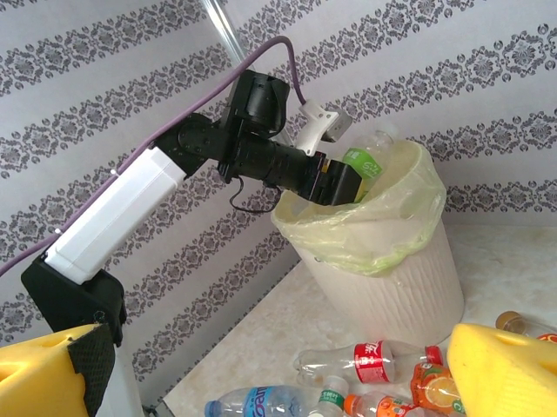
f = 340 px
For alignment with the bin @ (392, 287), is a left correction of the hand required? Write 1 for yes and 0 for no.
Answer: 0
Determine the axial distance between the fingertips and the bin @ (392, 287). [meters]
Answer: 0.331 m
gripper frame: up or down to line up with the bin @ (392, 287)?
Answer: down
